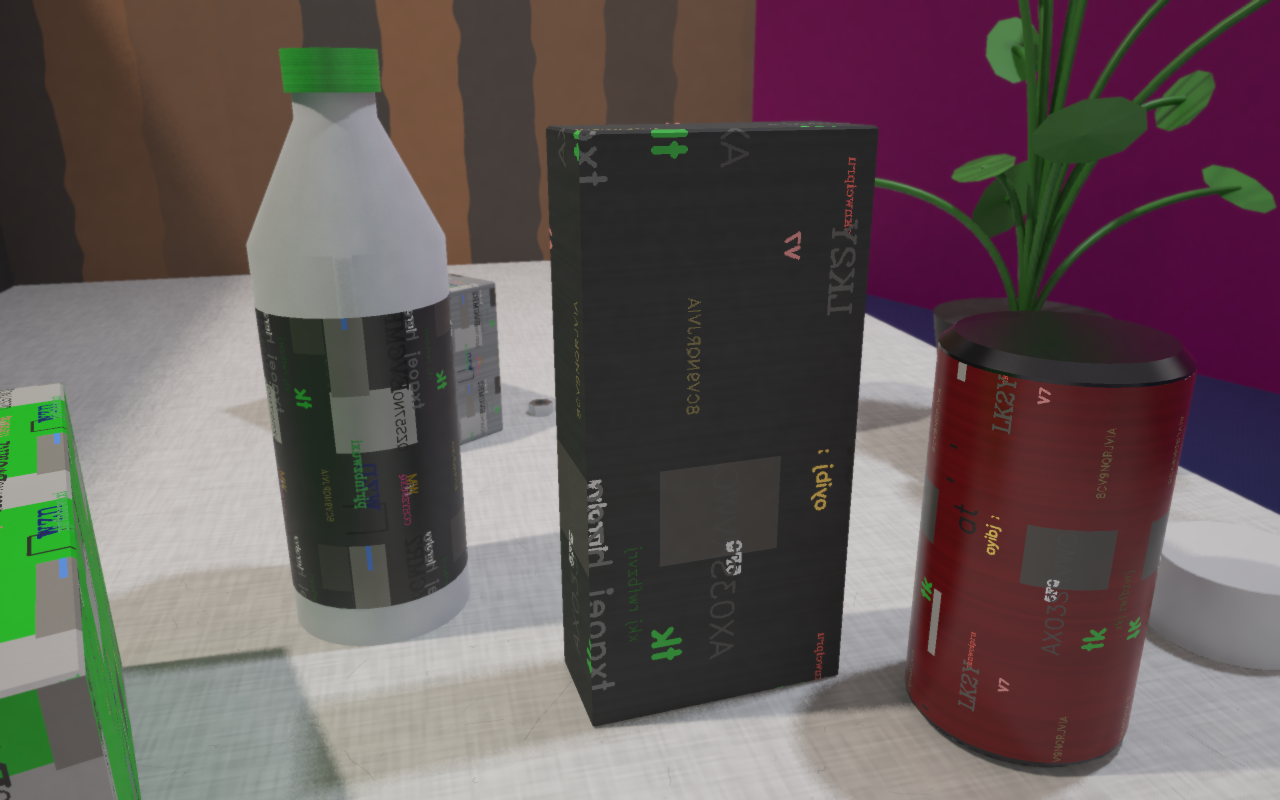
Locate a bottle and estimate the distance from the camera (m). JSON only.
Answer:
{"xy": [358, 366], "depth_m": 0.301}

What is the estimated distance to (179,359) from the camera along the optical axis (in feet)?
2.241

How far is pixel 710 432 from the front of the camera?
27.0 centimetres

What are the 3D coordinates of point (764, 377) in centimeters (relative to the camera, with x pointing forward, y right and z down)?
(27.0, 3.6, -0.6)

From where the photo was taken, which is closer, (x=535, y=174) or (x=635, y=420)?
(x=635, y=420)

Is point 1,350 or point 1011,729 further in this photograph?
point 1,350

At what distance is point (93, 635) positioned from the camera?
0.614ft

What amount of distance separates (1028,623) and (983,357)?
0.243ft

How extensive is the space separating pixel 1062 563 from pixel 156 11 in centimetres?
95.9

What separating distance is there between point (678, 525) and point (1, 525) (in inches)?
6.53

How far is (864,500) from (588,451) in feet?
0.739

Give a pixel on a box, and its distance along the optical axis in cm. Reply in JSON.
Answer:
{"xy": [705, 402], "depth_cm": 26.7}

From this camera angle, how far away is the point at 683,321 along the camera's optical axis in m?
0.257

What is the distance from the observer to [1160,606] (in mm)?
336

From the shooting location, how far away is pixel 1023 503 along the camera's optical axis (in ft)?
0.807

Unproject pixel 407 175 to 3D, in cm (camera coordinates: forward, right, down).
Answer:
(31.1, -7.7, -7.5)

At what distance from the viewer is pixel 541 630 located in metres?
0.342

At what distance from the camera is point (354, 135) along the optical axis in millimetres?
296

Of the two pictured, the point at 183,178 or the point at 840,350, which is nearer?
the point at 840,350
